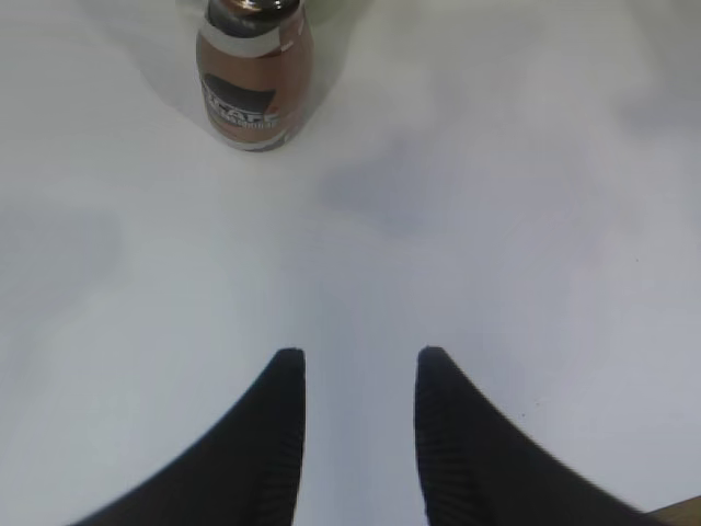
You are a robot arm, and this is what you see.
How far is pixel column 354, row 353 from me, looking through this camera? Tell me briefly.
It's 12.9 inches away.
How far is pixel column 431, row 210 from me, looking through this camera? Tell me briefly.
It's 13.8 inches away.
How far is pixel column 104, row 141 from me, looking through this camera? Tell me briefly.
It's 12.6 inches away.
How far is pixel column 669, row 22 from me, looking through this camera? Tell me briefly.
It's 16.1 inches away.
